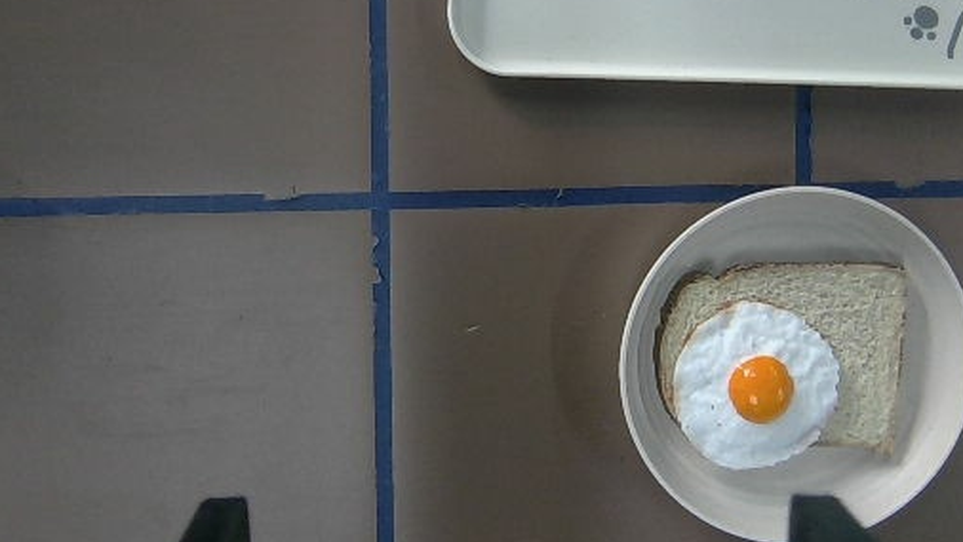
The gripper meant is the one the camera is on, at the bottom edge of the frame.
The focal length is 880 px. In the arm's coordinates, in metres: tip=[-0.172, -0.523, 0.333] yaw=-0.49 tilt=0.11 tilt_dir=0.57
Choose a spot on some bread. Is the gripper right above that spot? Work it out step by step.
Bread: pixel (853, 303)
Going straight down, the gripper lands at: (438, 293)
Offset right in the image ≈ 0.230 m
Offset up in the image ≈ -0.009 m
Image right, in the arm's axes = (cos(yaw), sin(yaw)) = (cos(-0.49), sin(-0.49)) = (0.882, -0.471)
Image up, in the arm's axes = (-sin(yaw), cos(yaw)) = (0.471, 0.882)
Move = offset right × image right + offset up × image up = 0.230 × (0.882, -0.471) + (-0.009) × (0.471, 0.882) = (0.199, -0.116) m
Target = tip + move = (-0.172, -0.523) + (0.199, -0.116) = (0.027, -0.639) m
Length of the move = √(0.199² + (-0.116)²) = 0.230 m
Lined up (within 0.02 m)? 0.230 ≥ 0.02, so no
